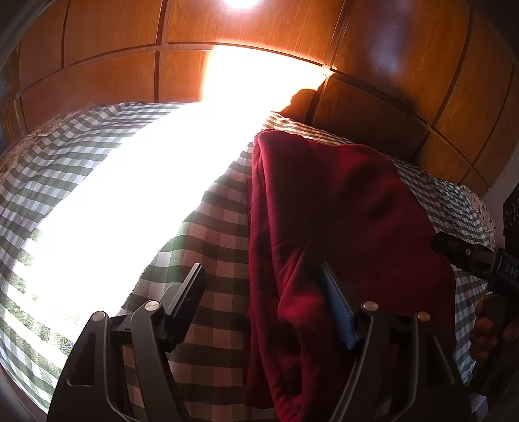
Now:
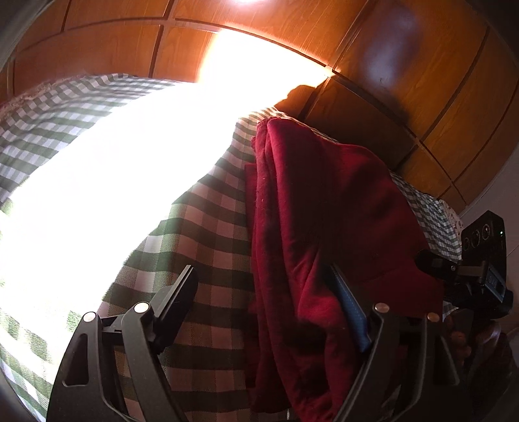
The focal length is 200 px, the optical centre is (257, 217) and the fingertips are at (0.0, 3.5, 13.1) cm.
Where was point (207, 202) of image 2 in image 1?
[209, 218]
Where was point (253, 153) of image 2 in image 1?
[251, 167]
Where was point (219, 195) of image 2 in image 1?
[221, 211]
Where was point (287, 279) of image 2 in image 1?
[276, 282]
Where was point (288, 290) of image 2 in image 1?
[276, 292]
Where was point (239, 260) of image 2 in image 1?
[240, 269]
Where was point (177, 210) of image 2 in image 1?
[184, 228]
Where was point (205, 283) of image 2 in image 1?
[209, 290]
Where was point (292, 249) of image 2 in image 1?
[278, 253]
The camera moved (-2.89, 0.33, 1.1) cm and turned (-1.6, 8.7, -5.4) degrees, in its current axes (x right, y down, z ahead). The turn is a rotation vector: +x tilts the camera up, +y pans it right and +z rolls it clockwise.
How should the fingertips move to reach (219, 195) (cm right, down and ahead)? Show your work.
Match in image 1: (221, 211)
Lens distortion: small
Corrected for the turn = (221, 211) rotated by (1.6, -8.7, 5.4) degrees = (190, 200)
Shift in x = 190 - 219 = -29 px
Pixels from centre = 190 - 257 = -67 px
Depth = (focal length * move right - pixels from centre * move ahead) / shift = (200 * (-2.89) - (-67) * 1.1) / (-29) = (-578 - (-73.7)) / (-29) = -504.3 / (-29) = 17.4 cm
Right of the camera = (x - centre x) * depth / focal length = (219 - 257) * 17.4 / 200 = -3.3 cm
Down from the camera = (y - centre y) * depth / focal length = (195 - 217) * 17.4 / 200 = -1.9 cm
Offset = (right, down, depth) - fingertips = (-3.3, -1.9, 17.4) - (0.0, 3.5, 13.1) = (-3.3, -5.4, 4.3) cm
Would closing now pinch that exact spot? no
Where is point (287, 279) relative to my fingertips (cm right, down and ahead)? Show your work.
Match in image 1: (276, 282)
Lens distortion: small
Corrected for the turn = (276, 282) rotated by (1.6, -8.7, 5.4) degrees = (240, 276)
Shift in x = 240 - 287 = -47 px
Pixels from centre = 240 - 257 = -17 px
Depth = (focal length * move right - pixels from centre * move ahead) / shift = (200 * (-2.89) - (-17) * 1.1) / (-47) = (-578 - (-18.7)) / (-47) = -559.3 / (-47) = 11.9 cm
Right of the camera: about 1.9 cm
Down from the camera: about 3.9 cm
Offset = (right, down, depth) - fingertips = (1.9, 3.9, 11.9) - (0.0, 3.5, 13.1) = (1.9, 0.4, -1.2) cm
Would closing now pinch that exact spot? yes
